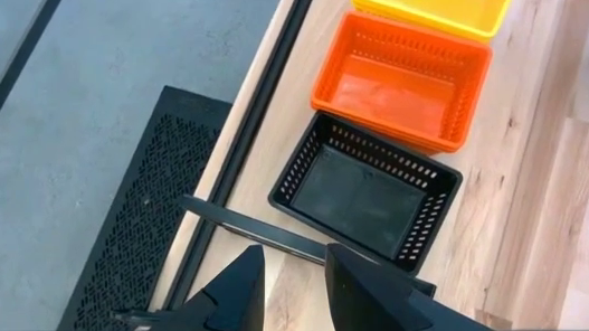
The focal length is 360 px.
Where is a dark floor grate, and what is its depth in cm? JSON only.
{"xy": [124, 265], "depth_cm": 75.8}
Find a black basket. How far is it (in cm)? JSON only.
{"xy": [370, 192], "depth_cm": 40.8}
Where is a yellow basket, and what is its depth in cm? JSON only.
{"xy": [466, 15], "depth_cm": 38.8}
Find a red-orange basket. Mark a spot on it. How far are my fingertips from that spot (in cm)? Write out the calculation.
Where the fingertips would meet: pixel (294, 261), depth: about 11.0 cm
Red-orange basket: pixel (402, 75), depth: about 42.5 cm
Forward = object depth - fingertip depth = 42.5 - 11.0 = 31.5 cm
Right of the fingertips: about 15.8 cm
Down from the fingertips: about -16.4 cm
Distance = sqrt(forward^2 + right^2 + down^2) = sqrt(31.5^2 + 15.8^2 + (-16.4)^2) = 38.9 cm
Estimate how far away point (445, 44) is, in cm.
37.3
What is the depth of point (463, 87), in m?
0.396
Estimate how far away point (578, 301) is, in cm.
39.9
